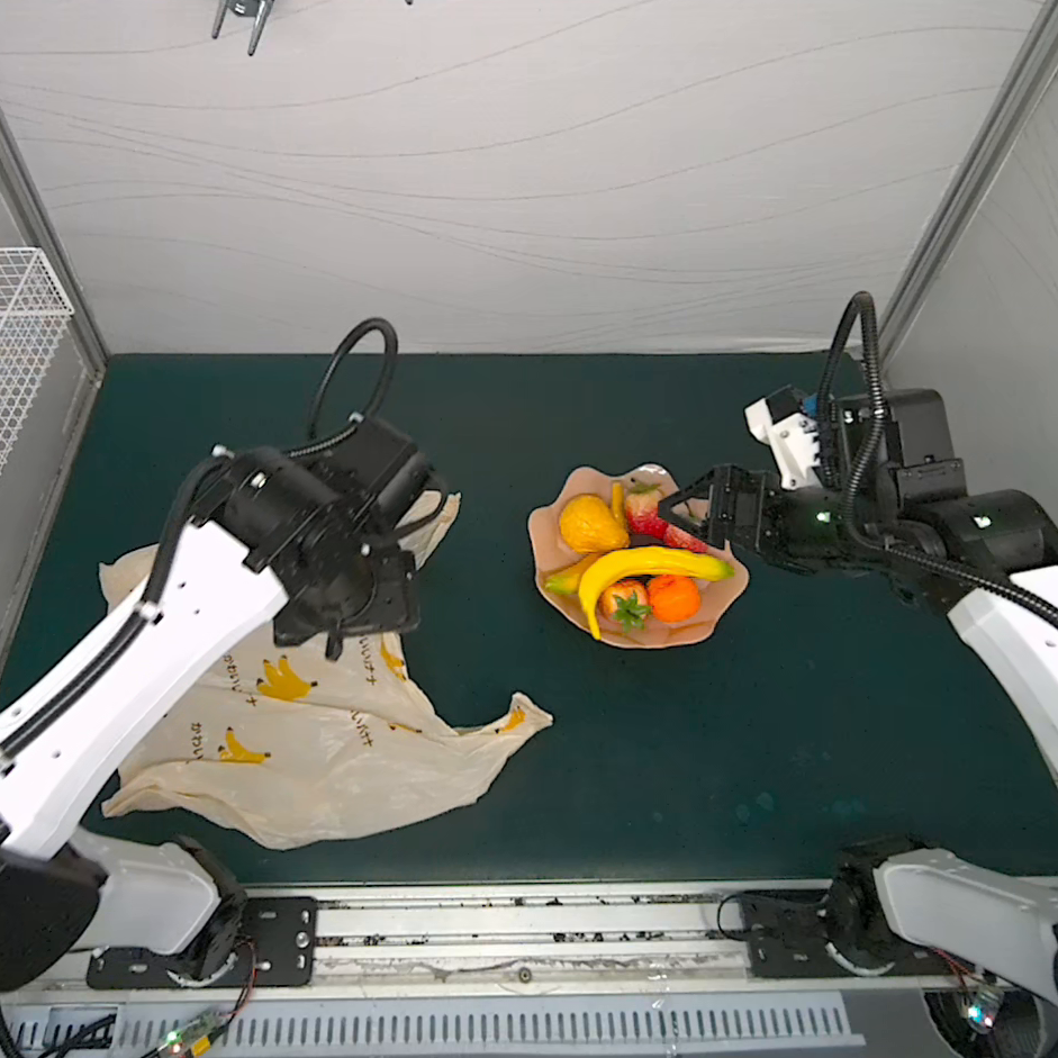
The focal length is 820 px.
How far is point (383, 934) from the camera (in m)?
0.765
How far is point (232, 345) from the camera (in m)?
1.235
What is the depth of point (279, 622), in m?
0.487
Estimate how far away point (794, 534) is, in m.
0.644
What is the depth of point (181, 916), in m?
0.612
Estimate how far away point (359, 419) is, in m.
0.579
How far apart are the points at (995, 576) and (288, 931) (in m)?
0.655
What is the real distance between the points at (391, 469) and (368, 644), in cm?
36.0
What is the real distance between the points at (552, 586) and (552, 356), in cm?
47.0
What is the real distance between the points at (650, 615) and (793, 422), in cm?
33.5
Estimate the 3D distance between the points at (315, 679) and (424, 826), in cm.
18.4
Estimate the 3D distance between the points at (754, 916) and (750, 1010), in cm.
7.3
